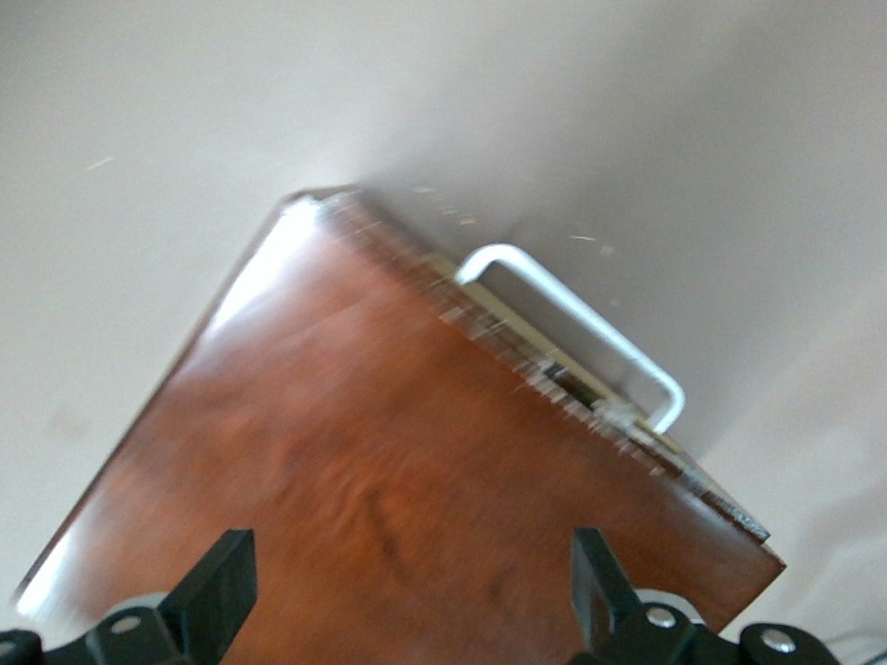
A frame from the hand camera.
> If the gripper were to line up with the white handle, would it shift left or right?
Right.
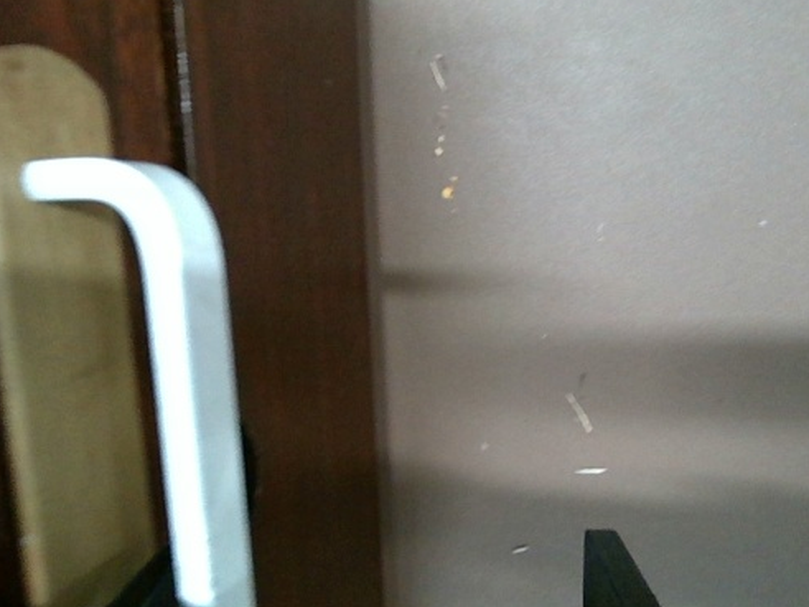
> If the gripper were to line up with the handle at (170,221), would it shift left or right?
Left.
